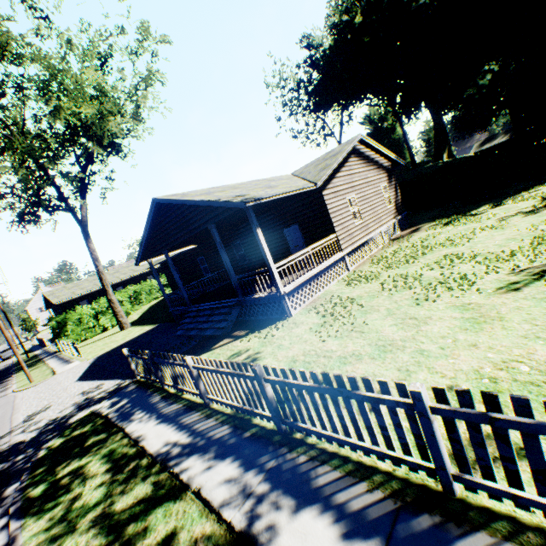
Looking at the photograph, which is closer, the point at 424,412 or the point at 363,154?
the point at 424,412

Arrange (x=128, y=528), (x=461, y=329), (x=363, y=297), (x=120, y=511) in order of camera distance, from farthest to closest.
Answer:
1. (x=363, y=297)
2. (x=461, y=329)
3. (x=120, y=511)
4. (x=128, y=528)

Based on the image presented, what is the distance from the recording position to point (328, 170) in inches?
504

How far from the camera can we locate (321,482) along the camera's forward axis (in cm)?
344

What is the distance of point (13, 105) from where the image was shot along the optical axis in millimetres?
19000

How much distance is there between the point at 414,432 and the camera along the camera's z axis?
9.72 feet

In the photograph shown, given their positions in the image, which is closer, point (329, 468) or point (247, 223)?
point (329, 468)

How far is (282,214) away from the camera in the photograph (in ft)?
50.0

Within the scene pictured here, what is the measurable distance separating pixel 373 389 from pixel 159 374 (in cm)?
696

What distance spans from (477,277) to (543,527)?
21.7ft

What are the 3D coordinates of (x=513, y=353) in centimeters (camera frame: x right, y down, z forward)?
(390, 131, 444)

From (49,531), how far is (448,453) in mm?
6137

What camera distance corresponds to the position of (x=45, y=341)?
35625mm

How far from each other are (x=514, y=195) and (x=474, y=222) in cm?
546

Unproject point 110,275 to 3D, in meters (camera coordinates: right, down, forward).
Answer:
(-25.97, 0.48, 43.62)

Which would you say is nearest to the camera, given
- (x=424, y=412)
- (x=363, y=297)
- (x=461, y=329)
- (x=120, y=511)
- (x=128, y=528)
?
(x=424, y=412)

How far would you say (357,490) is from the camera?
3.19 meters

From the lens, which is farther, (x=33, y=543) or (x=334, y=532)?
(x=33, y=543)

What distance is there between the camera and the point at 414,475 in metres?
3.20

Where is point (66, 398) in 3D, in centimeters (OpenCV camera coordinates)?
(-824, 503, 1092)

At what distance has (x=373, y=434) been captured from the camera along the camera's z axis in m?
3.37

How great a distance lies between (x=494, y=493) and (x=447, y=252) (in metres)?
10.1

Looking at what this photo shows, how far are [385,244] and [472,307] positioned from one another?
11540 millimetres
